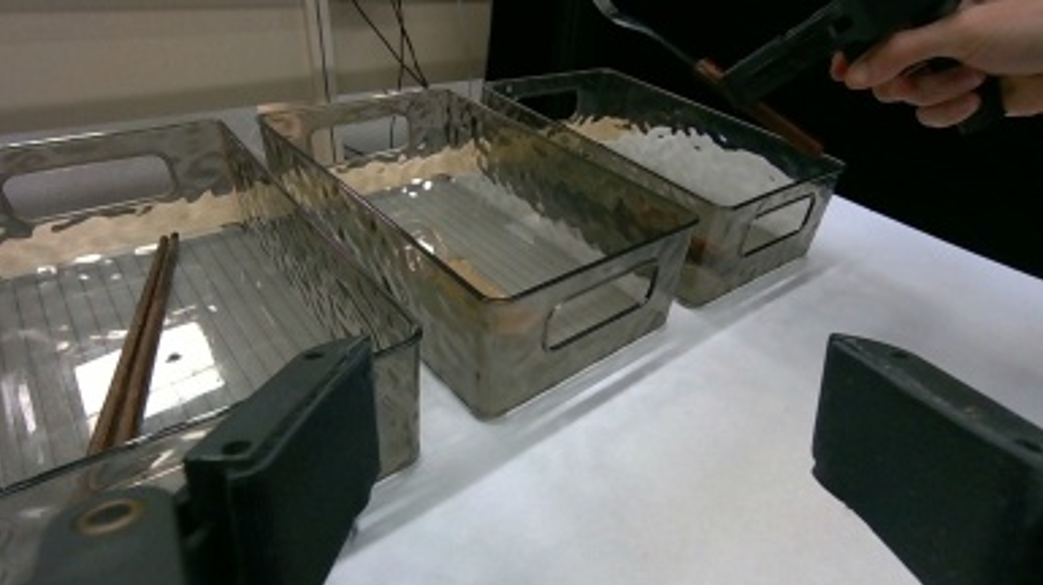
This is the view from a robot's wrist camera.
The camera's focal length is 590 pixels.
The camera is 0.220 m above the work surface.
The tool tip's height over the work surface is 0.149 m.
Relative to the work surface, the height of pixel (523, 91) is 0.070 m.
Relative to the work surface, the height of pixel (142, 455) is 0.071 m.
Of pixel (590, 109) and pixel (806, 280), pixel (590, 109) is higher.
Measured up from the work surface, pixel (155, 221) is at 0.018 m.
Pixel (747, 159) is 0.054 m above the work surface.
